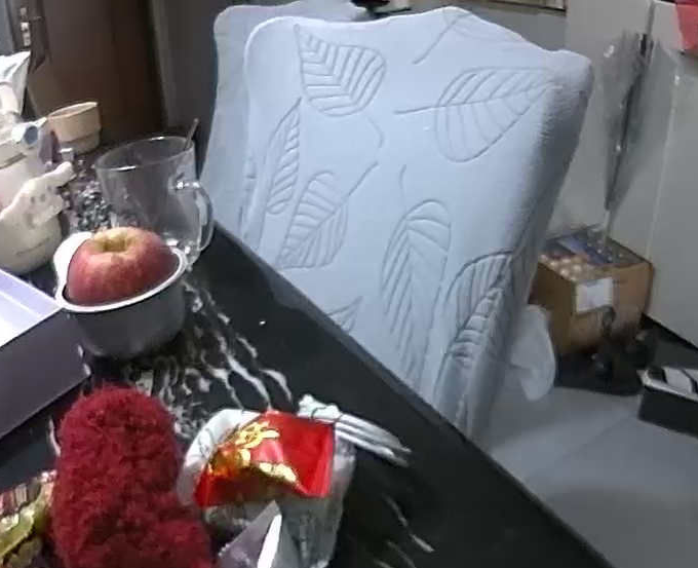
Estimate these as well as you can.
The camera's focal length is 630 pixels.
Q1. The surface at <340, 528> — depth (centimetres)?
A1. Around 29.4 cm.

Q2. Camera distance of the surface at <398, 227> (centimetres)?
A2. Around 55.8 cm.

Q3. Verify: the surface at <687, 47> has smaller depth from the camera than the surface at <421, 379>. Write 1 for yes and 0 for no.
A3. 0

